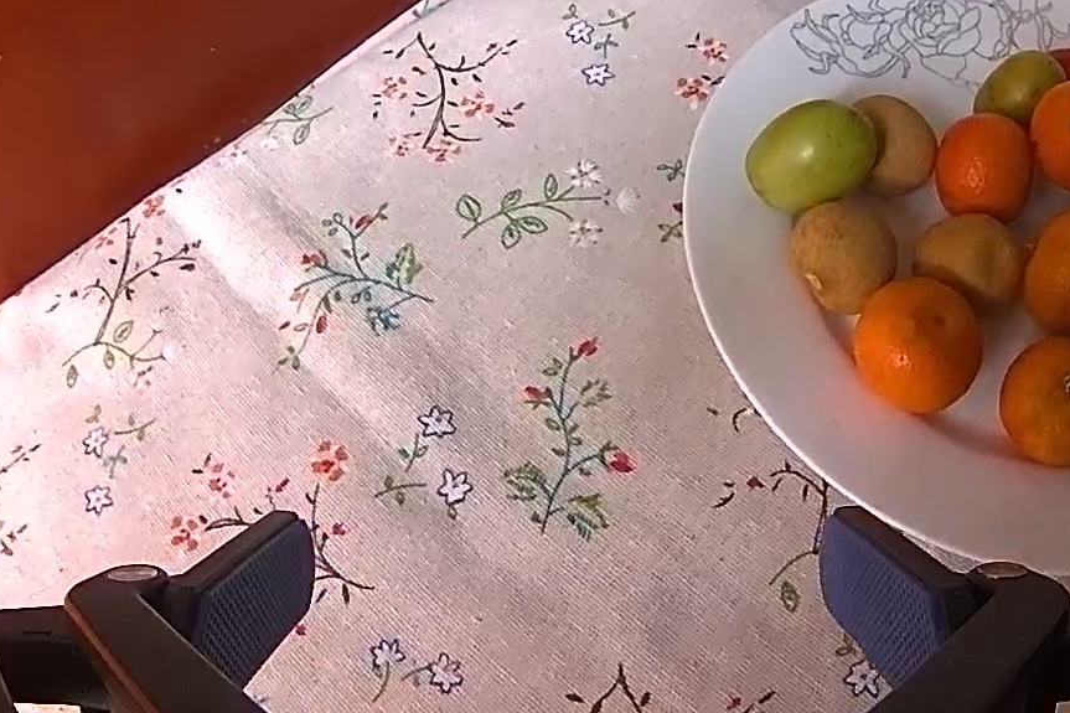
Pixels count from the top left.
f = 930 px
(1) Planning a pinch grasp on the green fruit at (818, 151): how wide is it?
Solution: 26 mm.
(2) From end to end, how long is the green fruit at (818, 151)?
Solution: 36 mm.
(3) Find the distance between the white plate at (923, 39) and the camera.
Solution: 277 mm.
